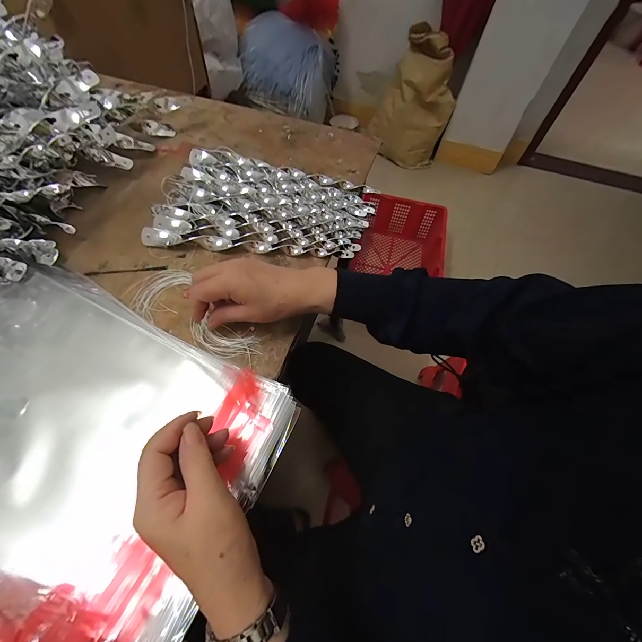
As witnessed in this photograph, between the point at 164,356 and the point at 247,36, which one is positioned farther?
the point at 247,36

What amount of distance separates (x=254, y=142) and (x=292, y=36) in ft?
3.52

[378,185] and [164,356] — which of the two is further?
[378,185]

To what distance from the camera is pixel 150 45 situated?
0.75 metres

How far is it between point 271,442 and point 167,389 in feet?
0.40

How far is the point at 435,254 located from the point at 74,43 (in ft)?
4.38

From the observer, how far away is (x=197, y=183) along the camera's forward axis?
452mm

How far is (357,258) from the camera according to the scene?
1.34 metres

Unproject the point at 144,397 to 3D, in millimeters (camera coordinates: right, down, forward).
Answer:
(-183, 79, 319)

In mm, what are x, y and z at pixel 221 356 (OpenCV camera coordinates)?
(-113, 41, 350)

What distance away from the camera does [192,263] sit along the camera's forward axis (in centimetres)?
42.1

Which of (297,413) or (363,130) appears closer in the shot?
(297,413)

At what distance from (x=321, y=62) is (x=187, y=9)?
2.294ft

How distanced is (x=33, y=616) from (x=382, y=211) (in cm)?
143.7

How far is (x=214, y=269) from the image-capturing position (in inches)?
13.01

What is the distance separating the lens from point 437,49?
1336 mm

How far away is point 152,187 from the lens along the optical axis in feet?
1.61

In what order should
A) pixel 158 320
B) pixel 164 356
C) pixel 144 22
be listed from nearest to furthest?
pixel 164 356
pixel 158 320
pixel 144 22

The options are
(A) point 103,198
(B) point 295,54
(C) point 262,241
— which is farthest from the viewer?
(B) point 295,54

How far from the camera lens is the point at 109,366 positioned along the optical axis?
332mm

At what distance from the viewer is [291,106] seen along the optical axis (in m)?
1.39

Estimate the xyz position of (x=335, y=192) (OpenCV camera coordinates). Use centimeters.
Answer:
(2.2, -20.0, 48.0)

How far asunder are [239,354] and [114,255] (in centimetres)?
24.0
